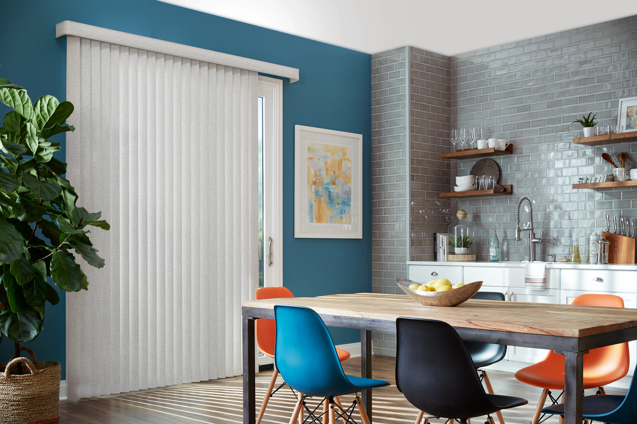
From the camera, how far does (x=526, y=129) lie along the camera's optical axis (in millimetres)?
5512

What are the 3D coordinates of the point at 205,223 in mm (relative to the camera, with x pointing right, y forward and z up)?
(-862, 4707, -88)

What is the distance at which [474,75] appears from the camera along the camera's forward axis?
5.89 m

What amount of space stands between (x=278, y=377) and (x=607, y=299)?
274cm

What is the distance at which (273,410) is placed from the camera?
384cm

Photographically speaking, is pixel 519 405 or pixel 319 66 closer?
pixel 519 405

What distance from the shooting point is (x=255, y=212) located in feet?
16.4

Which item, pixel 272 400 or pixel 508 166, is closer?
pixel 272 400

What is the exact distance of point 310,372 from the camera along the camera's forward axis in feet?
8.42

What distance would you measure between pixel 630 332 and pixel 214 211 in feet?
10.6

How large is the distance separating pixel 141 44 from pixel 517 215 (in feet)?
11.3

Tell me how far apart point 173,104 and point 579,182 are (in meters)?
3.34

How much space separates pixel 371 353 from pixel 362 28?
3.13 metres

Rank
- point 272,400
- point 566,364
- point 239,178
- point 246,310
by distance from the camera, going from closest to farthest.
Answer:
point 566,364 → point 246,310 → point 272,400 → point 239,178

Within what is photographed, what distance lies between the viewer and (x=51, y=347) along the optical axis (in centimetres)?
404

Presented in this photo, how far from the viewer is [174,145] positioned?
4.57 metres

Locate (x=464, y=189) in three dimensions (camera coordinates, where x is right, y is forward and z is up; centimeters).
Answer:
(136, 572, 21)

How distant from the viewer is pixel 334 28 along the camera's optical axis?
534 centimetres

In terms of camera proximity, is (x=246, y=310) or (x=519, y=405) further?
(x=246, y=310)

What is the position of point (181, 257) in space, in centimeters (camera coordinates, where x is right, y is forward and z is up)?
(-102, 457, -34)

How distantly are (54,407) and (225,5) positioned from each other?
123 inches

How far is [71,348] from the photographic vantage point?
4.04 metres

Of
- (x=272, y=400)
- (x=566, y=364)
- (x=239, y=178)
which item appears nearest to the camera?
(x=566, y=364)
